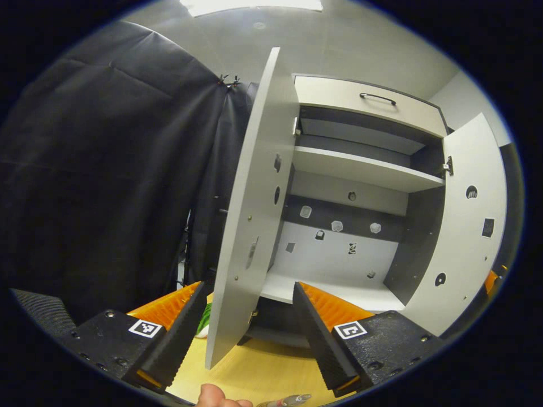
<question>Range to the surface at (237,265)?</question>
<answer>Approximately 8.2 inches.</answer>
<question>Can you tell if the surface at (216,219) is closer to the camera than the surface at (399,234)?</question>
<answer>No.</answer>
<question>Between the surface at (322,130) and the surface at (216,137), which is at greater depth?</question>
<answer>The surface at (216,137).</answer>
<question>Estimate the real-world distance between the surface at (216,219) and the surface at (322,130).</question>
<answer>Approximately 25.0 inches.</answer>
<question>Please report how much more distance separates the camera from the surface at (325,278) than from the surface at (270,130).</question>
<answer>Approximately 15.2 inches.</answer>
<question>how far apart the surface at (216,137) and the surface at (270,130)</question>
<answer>Approximately 27.9 inches.</answer>
